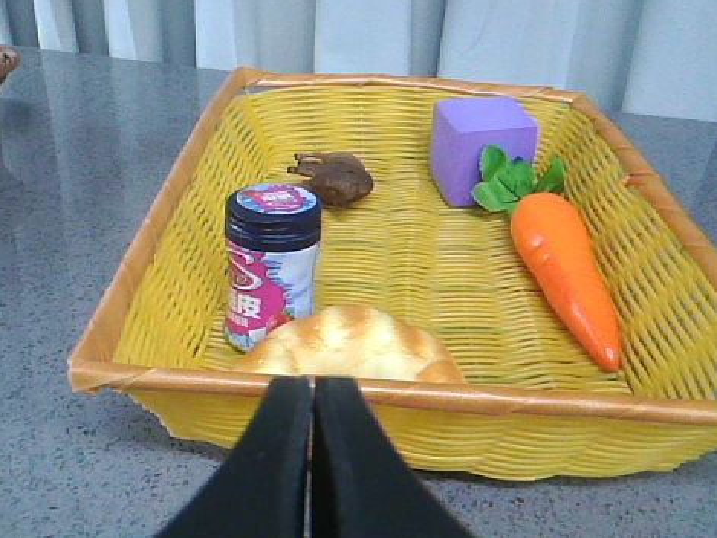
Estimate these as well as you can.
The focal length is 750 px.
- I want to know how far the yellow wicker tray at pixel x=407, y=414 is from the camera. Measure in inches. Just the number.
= 11.4
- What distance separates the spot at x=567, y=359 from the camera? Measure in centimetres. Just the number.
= 40.1
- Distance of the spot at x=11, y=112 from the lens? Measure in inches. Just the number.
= 25.5
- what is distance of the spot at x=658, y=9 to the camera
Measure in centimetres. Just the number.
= 68.1
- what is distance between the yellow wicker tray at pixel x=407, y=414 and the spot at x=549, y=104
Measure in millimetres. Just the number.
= 382
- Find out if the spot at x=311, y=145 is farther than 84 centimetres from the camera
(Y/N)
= N
